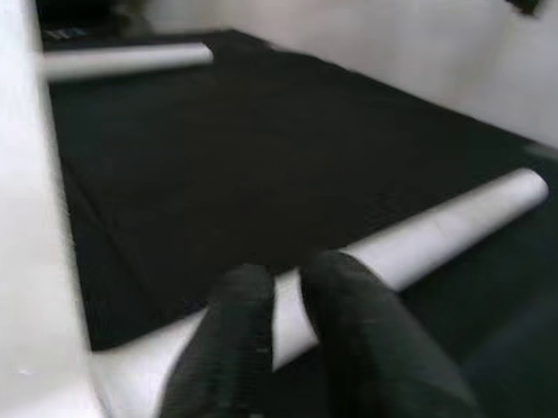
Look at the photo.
Input: Give the depth of the leg seen at (435,232) relative to the camera. Use a full sentence.
Output: In camera coordinates, the leg seen at (435,232) has a depth of 27.5 centimetres.
Input: Give the depth of point (215,385) relative to the camera. Use a full sentence.
Output: In camera coordinates, point (215,385) has a depth of 6.3 centimetres.
Input: Give the depth of point (203,242) relative to the camera. Use a full sentence.
Output: In camera coordinates, point (203,242) has a depth of 28.7 centimetres.
Input: Give the depth of point (233,311) relative to the camera. Use a full sentence.
Output: In camera coordinates, point (233,311) has a depth of 7.6 centimetres.
Input: Give the depth of point (520,241) relative to the camera. Use a full sentence.
Output: In camera coordinates, point (520,241) has a depth of 31.3 centimetres.
